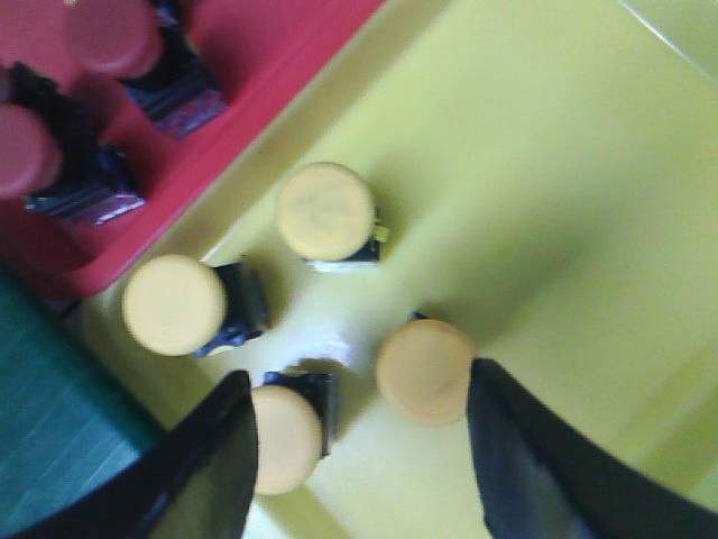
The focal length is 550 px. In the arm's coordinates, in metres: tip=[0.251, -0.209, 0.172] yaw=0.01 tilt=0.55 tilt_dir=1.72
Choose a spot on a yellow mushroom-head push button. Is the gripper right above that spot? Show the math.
Yellow mushroom-head push button: at (424, 358)
Spot straight below the gripper: (389, 387)
Gap right in the image: about 0.013 m
Gap up in the image: about 0.010 m
Image right, in the arm's axes = (cos(yaw), sin(yaw)) = (cos(0.01), sin(0.01)) = (1.000, 0.010)
Image up, in the arm's axes = (-sin(yaw), cos(yaw)) = (-0.010, 1.000)
Move = gap right * image right + gap up * image up = 0.013 * (1.000, 0.010) + 0.010 * (-0.010, 1.000) = (0.013, 0.010) m
Target = tip + move = (0.251, -0.209) + (0.013, 0.010) = (0.264, -0.199) m
Distance to move = sqrt(0.013^2 + 0.010^2) = 0.016 m
Lined up (within 0.02 m)? 0.016 < 0.02, so yes
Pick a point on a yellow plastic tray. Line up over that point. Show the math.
Yellow plastic tray: at (532, 140)
Spot straight below the gripper: (389, 387)
Gap right in the image: about 0.071 m
Gap up in the image: about 0.115 m
Image right, in the arm's axes = (cos(yaw), sin(yaw)) = (cos(0.01), sin(0.01)) = (1.000, 0.010)
Image up, in the arm's axes = (-sin(yaw), cos(yaw)) = (-0.010, 1.000)
Move = gap right * image right + gap up * image up = 0.071 * (1.000, 0.010) + 0.115 * (-0.010, 1.000) = (0.070, 0.116) m
Target = tip + move = (0.251, -0.209) + (0.070, 0.116) = (0.321, -0.093) m
Distance to move = sqrt(0.070^2 + 0.116^2) = 0.135 m
Lined up to begin with (within 0.02 m)? 0.135 >= 0.02, so no
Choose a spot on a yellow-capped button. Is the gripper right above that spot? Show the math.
Yellow-capped button: at (173, 300)
Spot straight below the gripper: (389, 387)
Gap right in the image: about -0.080 m
Gap up in the image: about 0.034 m
Image right, in the arm's axes = (cos(yaw), sin(yaw)) = (cos(0.01), sin(0.01)) = (1.000, 0.010)
Image up, in the arm's axes = (-sin(yaw), cos(yaw)) = (-0.010, 1.000)
Move = gap right * image right + gap up * image up = -0.080 * (1.000, 0.010) + 0.034 * (-0.010, 1.000) = (-0.080, 0.033) m
Target = tip + move = (0.251, -0.209) + (-0.080, 0.033) = (0.171, -0.176) m
Distance to move = sqrt((-0.080)^2 + 0.033^2) = 0.087 m
Lined up (within 0.02 m)? 0.087 >= 0.02, so no
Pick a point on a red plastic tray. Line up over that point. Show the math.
Red plastic tray: at (263, 47)
Spot straight below the gripper: (389, 387)
Gap right in the image: about -0.064 m
Gap up in the image: about 0.174 m
Image right, in the arm's axes = (cos(yaw), sin(yaw)) = (cos(0.01), sin(0.01)) = (1.000, 0.010)
Image up, in the arm's axes = (-sin(yaw), cos(yaw)) = (-0.010, 1.000)
Move = gap right * image right + gap up * image up = -0.064 * (1.000, 0.010) + 0.174 * (-0.010, 1.000) = (-0.066, 0.173) m
Target = tip + move = (0.251, -0.209) + (-0.066, 0.173) = (0.185, -0.036) m
Distance to move = sqrt((-0.066)^2 + 0.173^2) = 0.185 m
Lined up to begin with (within 0.02 m)? 0.185 >= 0.02, so no
